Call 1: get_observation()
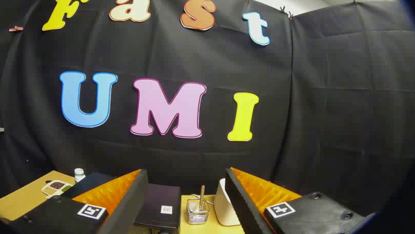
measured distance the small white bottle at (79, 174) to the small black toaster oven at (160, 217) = 0.42 metres.
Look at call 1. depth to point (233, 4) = 0.85 metres.
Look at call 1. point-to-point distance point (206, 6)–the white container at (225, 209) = 1.16 metres.
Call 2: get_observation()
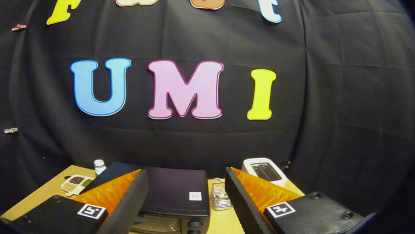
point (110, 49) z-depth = 0.65 metres.
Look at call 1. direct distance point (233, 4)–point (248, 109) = 0.80 metres.
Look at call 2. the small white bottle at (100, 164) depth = 0.54 metres.
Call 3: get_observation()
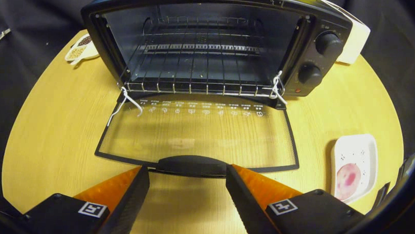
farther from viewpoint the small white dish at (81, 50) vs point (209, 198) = The small white dish at (81, 50).
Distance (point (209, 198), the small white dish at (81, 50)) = 0.56 metres.
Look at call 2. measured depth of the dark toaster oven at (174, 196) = 0.38 metres.
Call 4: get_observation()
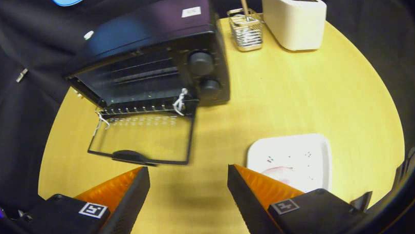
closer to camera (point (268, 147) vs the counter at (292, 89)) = Point (268, 147).
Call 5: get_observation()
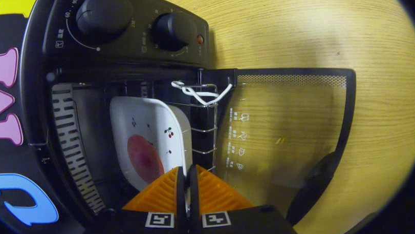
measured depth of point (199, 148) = 0.17 metres.
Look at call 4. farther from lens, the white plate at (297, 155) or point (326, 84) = Point (326, 84).
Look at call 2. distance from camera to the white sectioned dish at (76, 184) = 0.53 metres.
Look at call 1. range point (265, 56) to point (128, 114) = 0.89 metres.
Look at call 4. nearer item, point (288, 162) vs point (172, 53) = Point (172, 53).
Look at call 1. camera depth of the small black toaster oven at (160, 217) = 0.34 metres.
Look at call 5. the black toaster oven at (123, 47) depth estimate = 0.09 metres.
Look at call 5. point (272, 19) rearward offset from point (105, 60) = 0.06 metres.
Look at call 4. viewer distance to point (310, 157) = 0.25 metres.
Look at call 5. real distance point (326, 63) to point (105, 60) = 0.19 metres.
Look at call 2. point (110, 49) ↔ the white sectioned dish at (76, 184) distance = 0.77 metres.
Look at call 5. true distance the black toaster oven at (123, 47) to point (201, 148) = 0.13 metres.
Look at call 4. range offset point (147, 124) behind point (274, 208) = 0.30 metres.
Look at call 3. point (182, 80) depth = 0.22 metres.
